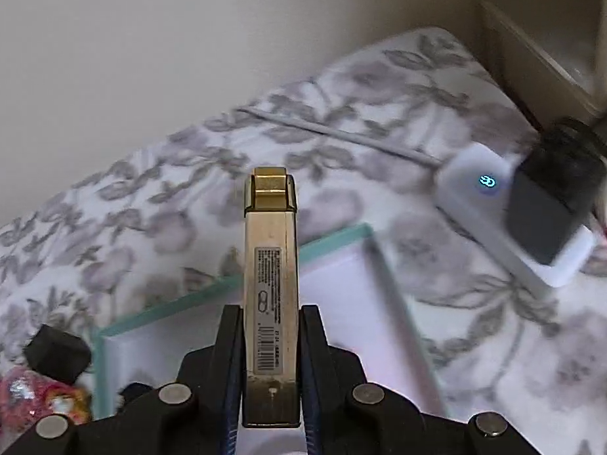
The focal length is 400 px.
Q1. After flipping this image so left swaps with right, is the white power strip on the right or left?
A1. left

Q2. I want a half-size crop that includes the white power strip. Which half do I discard, right or left?
A2. left

